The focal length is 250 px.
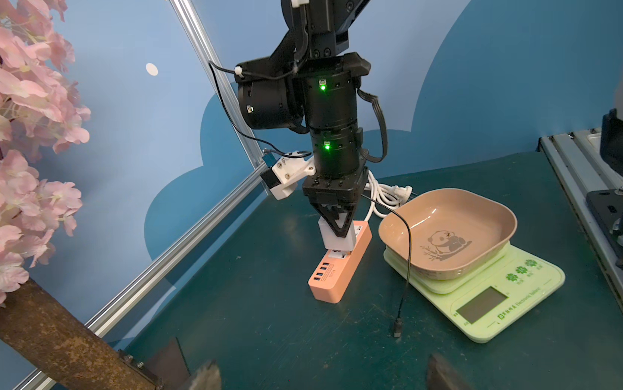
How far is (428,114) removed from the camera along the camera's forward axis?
55.2cm

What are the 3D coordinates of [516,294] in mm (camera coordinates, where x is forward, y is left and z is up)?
(256, -224, -102)

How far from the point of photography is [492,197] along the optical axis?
41.9cm

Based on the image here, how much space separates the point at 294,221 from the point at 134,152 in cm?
35.6

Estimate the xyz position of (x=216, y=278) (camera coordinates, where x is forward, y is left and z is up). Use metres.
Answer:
(0.527, 0.200, -0.166)

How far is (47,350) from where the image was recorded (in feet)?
0.905

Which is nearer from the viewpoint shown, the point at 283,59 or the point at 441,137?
the point at 283,59

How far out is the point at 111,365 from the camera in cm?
31.5

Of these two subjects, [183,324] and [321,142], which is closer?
[321,142]

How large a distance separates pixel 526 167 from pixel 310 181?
42.0 centimetres

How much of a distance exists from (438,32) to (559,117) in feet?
0.895

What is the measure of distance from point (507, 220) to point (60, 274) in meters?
0.664

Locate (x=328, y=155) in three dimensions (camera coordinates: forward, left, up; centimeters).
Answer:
(28.6, -2.0, 4.0)

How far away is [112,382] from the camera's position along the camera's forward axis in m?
0.312

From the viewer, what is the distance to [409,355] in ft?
0.864

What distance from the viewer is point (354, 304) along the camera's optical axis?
1.130 ft

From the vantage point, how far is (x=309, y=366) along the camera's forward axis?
29.7 cm

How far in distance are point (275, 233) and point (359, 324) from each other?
1.036 feet

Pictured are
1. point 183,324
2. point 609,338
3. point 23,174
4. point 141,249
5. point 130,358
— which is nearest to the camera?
point 609,338

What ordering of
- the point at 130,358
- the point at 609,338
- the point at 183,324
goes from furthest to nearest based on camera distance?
the point at 183,324 > the point at 130,358 > the point at 609,338

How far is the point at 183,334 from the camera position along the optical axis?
1.393ft

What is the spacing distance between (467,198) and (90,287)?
638mm

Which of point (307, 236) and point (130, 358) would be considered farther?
point (307, 236)
